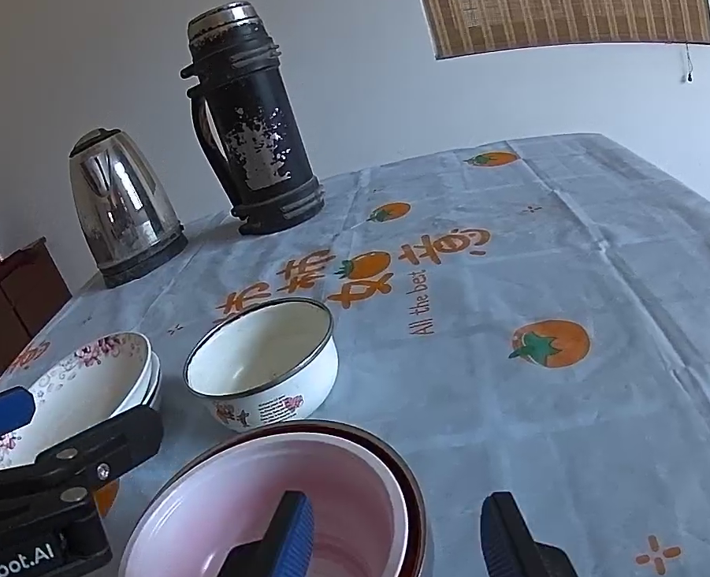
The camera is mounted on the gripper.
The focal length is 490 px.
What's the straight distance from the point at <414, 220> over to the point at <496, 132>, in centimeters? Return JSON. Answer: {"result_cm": 145.2}
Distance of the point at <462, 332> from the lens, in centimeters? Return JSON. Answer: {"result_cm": 34.2}
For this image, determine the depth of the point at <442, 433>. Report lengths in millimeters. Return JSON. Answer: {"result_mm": 261}
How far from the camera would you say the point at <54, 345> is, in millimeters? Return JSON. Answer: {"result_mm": 601}
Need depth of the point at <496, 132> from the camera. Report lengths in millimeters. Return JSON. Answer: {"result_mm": 1815}
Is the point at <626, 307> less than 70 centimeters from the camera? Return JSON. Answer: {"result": true}
